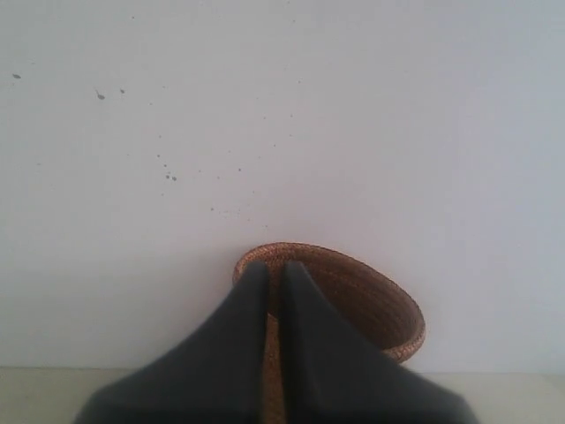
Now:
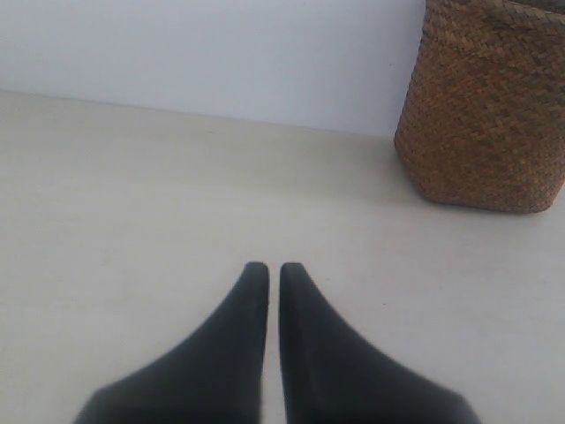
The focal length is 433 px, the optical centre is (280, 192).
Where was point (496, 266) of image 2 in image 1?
out of view
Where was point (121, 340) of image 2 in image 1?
out of view
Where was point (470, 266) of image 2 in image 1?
out of view
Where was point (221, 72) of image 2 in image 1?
[47, 328]
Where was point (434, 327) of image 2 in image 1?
out of view
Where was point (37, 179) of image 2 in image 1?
out of view
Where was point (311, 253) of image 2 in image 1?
out of view
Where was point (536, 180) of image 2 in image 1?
out of view
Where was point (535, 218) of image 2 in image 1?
out of view
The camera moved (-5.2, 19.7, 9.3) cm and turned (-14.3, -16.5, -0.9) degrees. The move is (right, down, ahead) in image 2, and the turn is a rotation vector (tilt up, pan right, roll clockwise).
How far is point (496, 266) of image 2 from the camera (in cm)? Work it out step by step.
Same point in image 1: out of view, so can't triangulate
Depth ≈ 44.3 cm
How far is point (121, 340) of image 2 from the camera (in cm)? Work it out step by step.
Same point in image 1: out of view, so can't triangulate
Depth ≈ 31.4 cm
